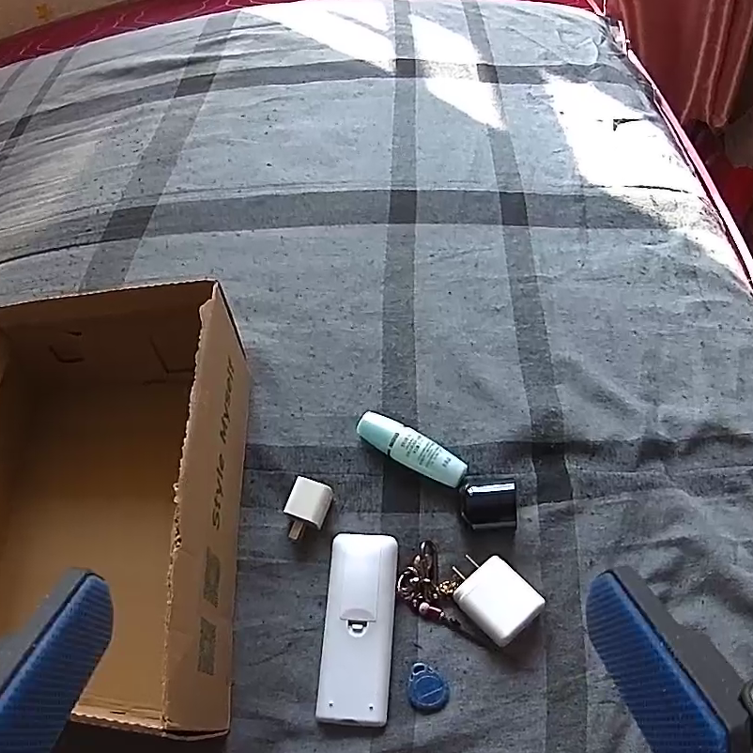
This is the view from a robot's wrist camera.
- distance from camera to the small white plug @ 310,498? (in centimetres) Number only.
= 40
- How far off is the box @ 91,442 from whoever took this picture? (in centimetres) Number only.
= 46
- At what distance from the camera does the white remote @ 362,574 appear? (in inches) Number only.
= 15
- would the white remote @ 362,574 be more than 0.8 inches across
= yes
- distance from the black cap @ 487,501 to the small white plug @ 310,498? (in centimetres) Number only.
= 12
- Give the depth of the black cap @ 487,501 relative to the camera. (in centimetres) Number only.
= 39
